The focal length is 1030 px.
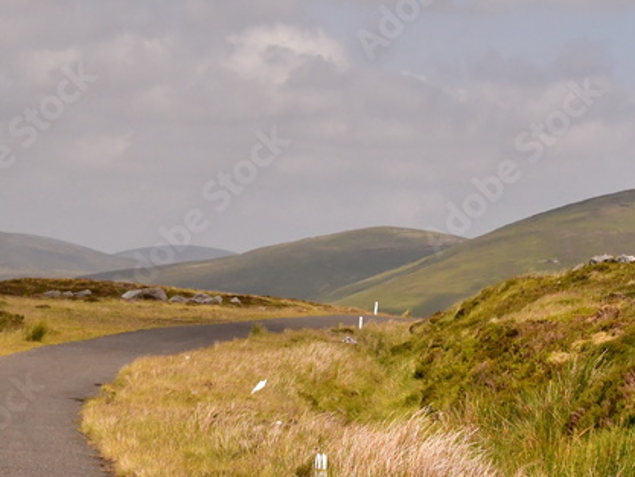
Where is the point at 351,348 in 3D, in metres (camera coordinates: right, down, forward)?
(1.18, 3.83, 35.93)

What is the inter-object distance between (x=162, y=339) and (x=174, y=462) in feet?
97.6

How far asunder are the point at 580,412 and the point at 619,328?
3.44 m

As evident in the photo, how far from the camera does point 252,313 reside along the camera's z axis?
7410cm

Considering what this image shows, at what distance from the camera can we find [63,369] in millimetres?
31122

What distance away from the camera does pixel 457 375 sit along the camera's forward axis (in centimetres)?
2291

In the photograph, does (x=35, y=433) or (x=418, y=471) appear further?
(x=35, y=433)

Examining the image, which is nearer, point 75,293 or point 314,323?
point 314,323

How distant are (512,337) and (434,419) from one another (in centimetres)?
363

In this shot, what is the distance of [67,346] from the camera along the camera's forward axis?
39.5m

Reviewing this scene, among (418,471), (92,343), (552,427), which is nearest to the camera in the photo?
(418,471)

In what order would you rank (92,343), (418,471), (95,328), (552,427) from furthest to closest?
(95,328)
(92,343)
(552,427)
(418,471)

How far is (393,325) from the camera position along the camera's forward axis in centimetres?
5305

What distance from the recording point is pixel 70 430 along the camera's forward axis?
64.6 ft

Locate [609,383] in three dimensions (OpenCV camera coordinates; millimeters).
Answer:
(4914, 2433, 17207)

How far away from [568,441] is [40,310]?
156 feet

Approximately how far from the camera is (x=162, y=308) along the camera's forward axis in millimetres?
69463

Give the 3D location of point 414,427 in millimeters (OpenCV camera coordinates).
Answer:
(1476, 2853, 15554)

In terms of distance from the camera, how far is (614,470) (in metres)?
14.7

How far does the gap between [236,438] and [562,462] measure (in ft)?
18.1

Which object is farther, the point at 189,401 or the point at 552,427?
the point at 189,401

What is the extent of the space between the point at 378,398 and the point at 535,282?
8.07m

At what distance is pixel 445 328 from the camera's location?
31605mm
